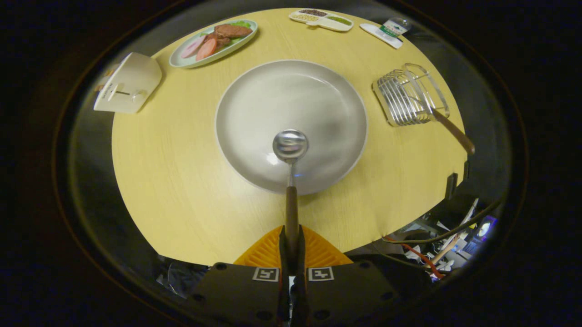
Estimate the real-world distance between the plate near (255,114) and the spoon near (291,149).
=> Approx. 0.078 meters
What is the distance between the camera and the spoon near (291,149)?
=> Approx. 0.194 meters
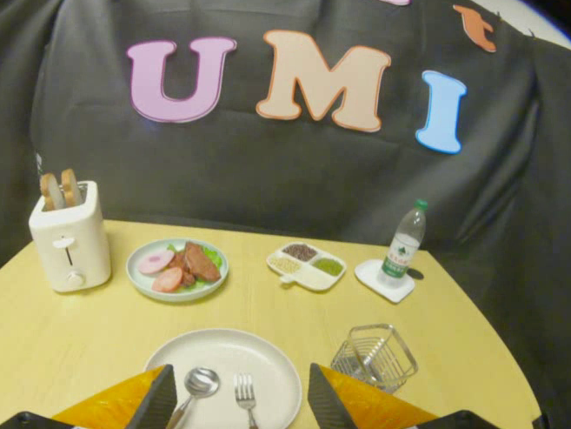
Estimate the real-world distance between the small divided dish near (306,267) and the white plate near (260,363).
=> Approx. 0.317 meters
What is the distance between the camera and the toaster near (70,243)?
=> Approx. 0.368 meters
